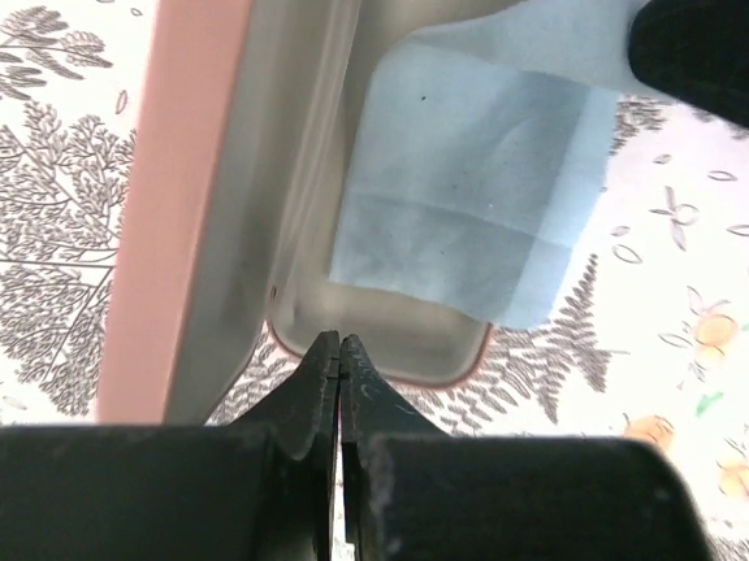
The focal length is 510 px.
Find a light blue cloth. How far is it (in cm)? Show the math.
Position in the image: (475, 183)
Opposite edges: (370, 89), (607, 152)
Size in pixels = sqrt((607 - 370)^2 + (152 - 89)^2) = 245 px
Actual size ≈ 7.5 cm
Distance from the camera = focal length * actual size / size in pixels = 510 * 7.5 / 245 = 15.6 cm
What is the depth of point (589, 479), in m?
0.032
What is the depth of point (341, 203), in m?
0.161
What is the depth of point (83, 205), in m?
0.166
